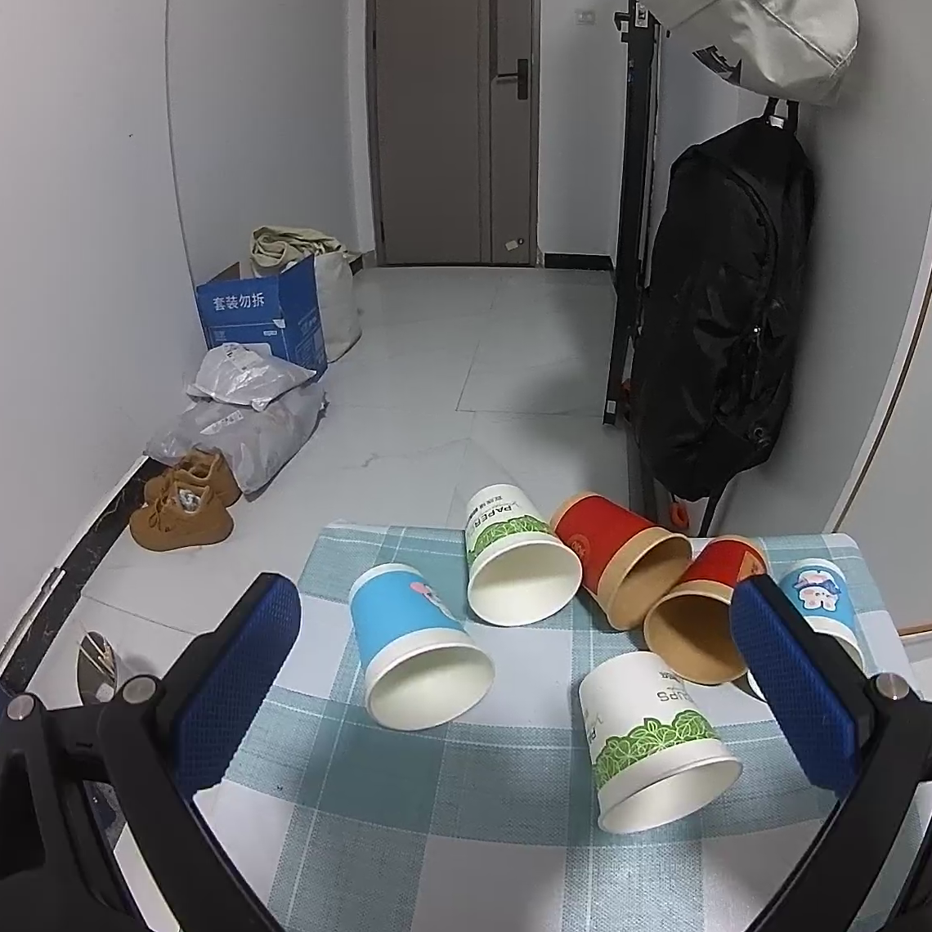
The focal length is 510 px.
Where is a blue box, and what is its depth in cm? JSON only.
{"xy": [262, 312], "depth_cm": 116.2}
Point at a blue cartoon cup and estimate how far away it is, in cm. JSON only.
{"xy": [817, 598], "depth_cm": 24.2}
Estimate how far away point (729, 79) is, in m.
0.40
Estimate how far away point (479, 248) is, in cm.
240.8
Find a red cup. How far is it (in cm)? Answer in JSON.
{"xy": [616, 556], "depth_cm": 28.5}
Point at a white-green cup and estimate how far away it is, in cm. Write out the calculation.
Pixel: (514, 565)
Edge pixels: (465, 557), (573, 552)
Size in pixels = sqrt((573 - 465)^2 + (557 - 552)^2) = 108 px
Physical size ≈ 6.4 cm
Distance = focal length * physical size / size in pixels = 510 * 6.4 / 108 = 30.2 cm
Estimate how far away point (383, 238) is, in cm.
239.0
